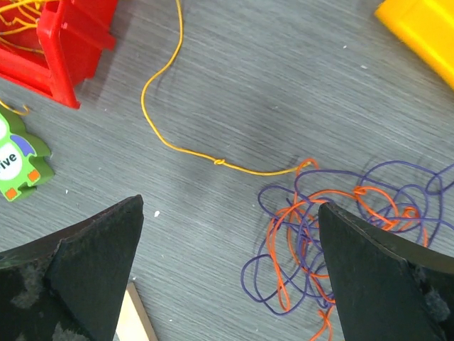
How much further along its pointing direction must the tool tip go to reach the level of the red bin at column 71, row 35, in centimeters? Roughly 10.4 centimeters.
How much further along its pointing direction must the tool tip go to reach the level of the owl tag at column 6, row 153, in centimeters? Roughly 8.3 centimeters.
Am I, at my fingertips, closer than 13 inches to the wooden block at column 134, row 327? yes
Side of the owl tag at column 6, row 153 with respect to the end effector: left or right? Left, that's it.
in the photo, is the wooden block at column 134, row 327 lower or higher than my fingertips The wooden block at column 134, row 327 is lower in the photo.
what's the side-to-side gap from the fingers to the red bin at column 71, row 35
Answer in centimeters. My estimate is 10.0 centimeters to the left.
